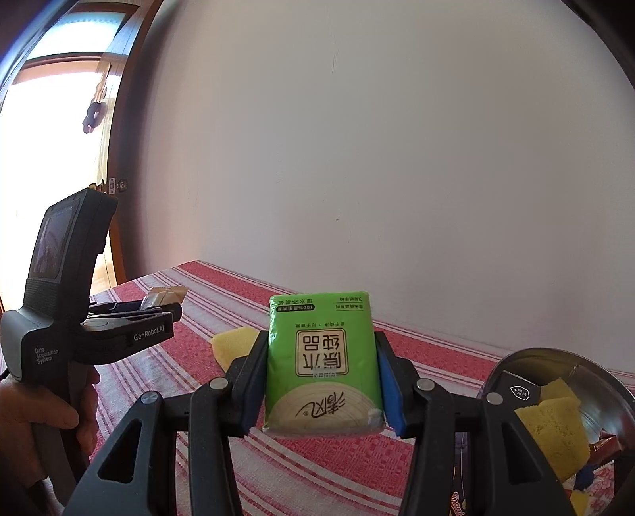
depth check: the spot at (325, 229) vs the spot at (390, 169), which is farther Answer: the spot at (325, 229)
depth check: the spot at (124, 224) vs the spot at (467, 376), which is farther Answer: the spot at (124, 224)
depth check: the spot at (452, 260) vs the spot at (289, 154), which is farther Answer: the spot at (289, 154)
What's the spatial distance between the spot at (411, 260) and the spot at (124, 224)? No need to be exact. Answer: 95 cm
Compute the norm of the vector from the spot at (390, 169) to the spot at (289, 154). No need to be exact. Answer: 17 cm
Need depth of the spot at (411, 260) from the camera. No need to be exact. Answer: 33 cm
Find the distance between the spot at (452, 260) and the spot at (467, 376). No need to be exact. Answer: 16 cm
